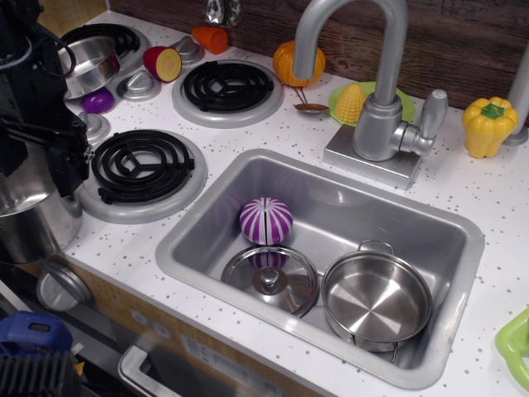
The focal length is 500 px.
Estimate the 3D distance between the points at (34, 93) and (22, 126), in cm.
3.7
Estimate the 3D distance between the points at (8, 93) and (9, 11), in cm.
5.0
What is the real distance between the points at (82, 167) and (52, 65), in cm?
7.8
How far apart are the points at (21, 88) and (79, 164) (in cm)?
7.4
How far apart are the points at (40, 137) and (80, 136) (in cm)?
3.5
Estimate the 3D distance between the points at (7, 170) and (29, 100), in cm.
8.4
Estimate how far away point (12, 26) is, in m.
0.295
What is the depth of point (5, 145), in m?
0.374
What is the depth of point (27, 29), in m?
0.299
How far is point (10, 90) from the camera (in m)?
0.312
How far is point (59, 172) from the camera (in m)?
0.350
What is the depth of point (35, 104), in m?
0.333
